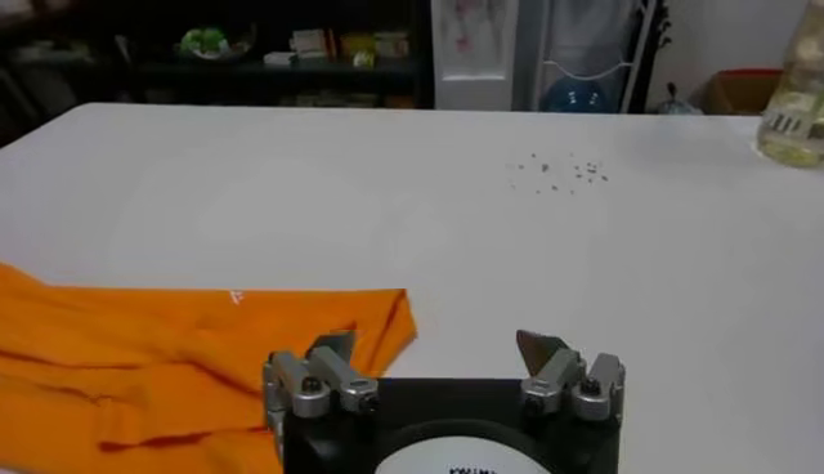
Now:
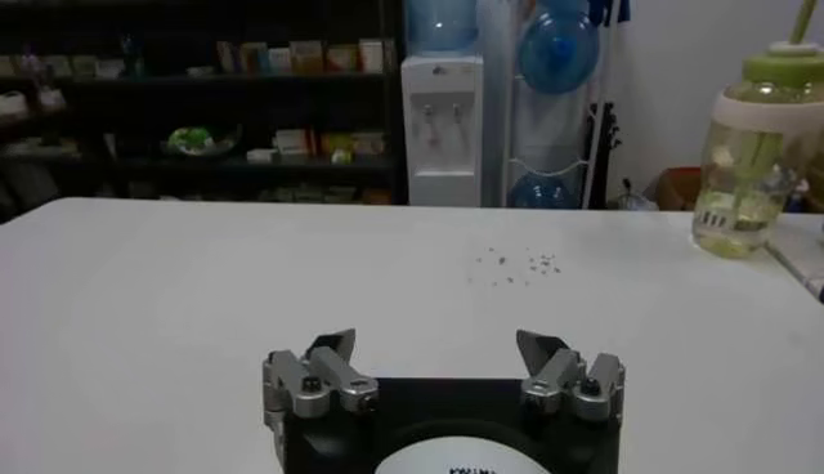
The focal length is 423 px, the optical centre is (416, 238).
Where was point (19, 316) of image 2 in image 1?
[66, 221]
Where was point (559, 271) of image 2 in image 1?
[607, 179]
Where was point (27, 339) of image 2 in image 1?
[77, 243]
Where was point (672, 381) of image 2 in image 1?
[723, 293]
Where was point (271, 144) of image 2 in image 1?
[288, 47]
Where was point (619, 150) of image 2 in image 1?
[668, 49]
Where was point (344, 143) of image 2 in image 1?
[365, 45]
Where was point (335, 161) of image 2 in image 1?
[356, 65]
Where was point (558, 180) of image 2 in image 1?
[595, 85]
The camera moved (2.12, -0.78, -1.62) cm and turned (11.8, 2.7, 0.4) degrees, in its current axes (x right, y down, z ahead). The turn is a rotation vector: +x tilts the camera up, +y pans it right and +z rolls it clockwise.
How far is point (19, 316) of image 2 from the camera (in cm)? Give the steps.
Same point in image 1: (66, 221)
Lens distortion: small
Without the rotation = (66, 221) rotated by (-11.8, -2.7, -0.4) degrees = (26, 313)
Parallax in x = 26 - 19 = 7 px, too small to triangulate
Depth by eye: about 51.2 cm
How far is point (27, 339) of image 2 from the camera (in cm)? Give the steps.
Same point in image 1: (77, 243)
Lens distortion: small
Without the rotation = (77, 243) rotated by (-11.8, -2.7, -0.4) degrees = (34, 336)
Parallax in x = 34 - 27 = 7 px, too small to triangulate
Depth by eye: about 47.6 cm
